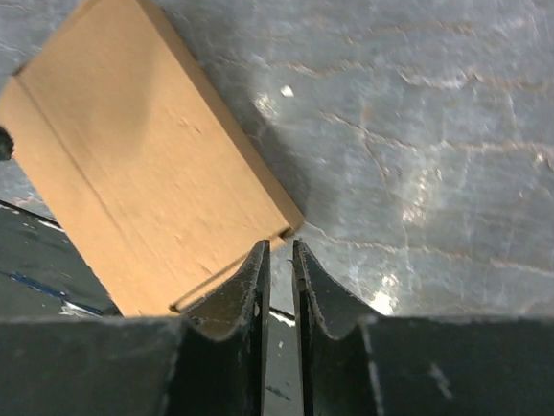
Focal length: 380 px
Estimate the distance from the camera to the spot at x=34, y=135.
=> 23.8 centimeters.
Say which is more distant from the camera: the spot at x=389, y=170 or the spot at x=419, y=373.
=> The spot at x=389, y=170.
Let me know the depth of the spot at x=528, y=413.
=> 2.9 centimeters.
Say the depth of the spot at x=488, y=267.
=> 23.0 centimeters.
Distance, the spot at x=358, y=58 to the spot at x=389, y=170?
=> 7.2 centimeters.
